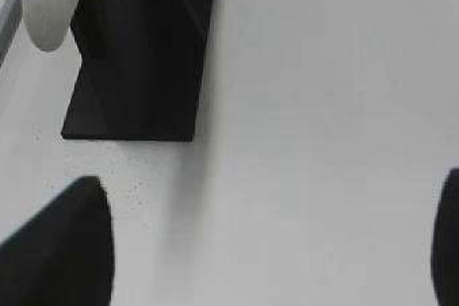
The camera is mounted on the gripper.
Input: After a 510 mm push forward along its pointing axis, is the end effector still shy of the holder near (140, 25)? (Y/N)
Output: N
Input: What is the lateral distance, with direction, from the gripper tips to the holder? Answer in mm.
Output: 75 to the left
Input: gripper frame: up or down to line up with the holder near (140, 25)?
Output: down
